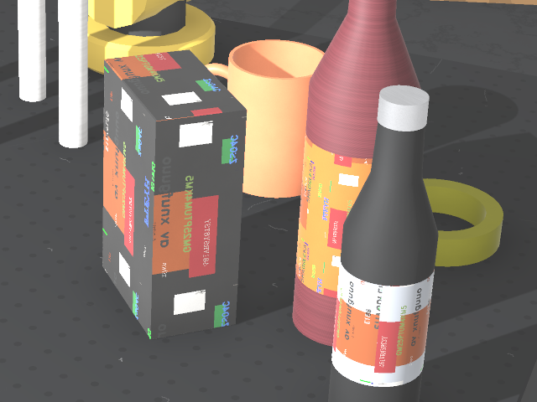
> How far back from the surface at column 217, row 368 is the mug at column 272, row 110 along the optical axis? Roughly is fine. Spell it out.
Nineteen centimetres.
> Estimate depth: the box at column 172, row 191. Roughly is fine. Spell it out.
One hundred eleven centimetres.
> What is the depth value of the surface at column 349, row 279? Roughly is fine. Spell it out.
One hundred three centimetres.
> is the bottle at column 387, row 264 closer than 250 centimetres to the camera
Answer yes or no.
Yes.
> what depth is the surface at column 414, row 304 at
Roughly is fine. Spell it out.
One hundred three centimetres.
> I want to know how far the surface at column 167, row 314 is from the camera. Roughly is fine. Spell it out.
One hundred fifteen centimetres.
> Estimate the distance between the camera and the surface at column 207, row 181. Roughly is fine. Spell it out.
One hundred eleven centimetres.
